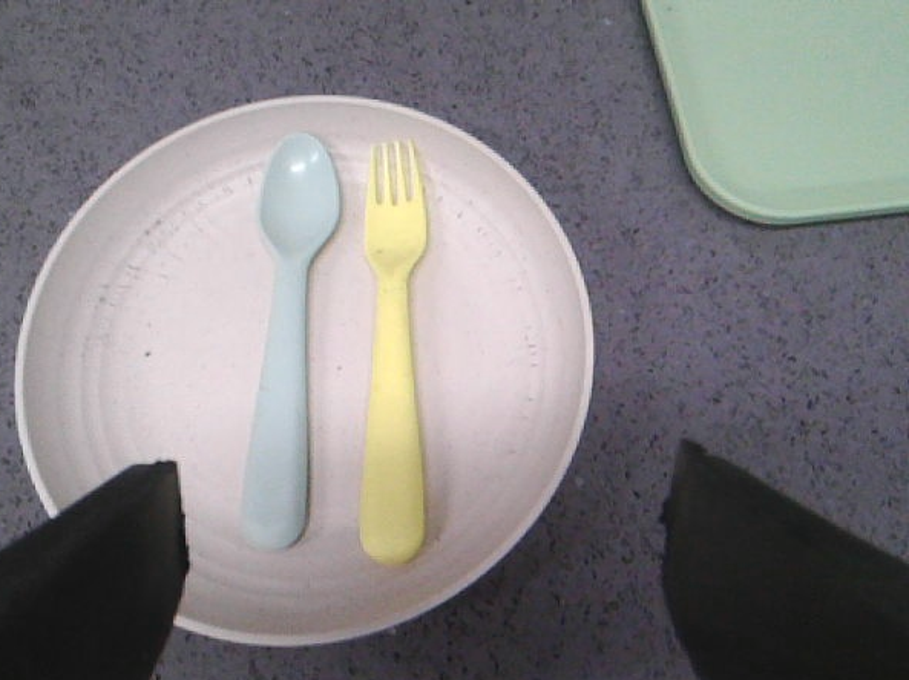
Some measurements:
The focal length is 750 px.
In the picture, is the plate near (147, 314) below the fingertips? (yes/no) no
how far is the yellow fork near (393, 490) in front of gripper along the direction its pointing 12.6 centimeters
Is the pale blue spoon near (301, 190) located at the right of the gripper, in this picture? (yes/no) no
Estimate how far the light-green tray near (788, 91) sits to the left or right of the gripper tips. right: 16.3 centimeters
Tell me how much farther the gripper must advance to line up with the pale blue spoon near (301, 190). 21.1 centimeters
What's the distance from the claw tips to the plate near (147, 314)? 21.4 centimeters
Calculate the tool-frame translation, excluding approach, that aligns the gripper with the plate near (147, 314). left: 10.4 centimeters, then down: 2.4 centimeters
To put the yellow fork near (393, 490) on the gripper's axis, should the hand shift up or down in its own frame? down
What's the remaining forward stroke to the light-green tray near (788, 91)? 24.5 centimeters
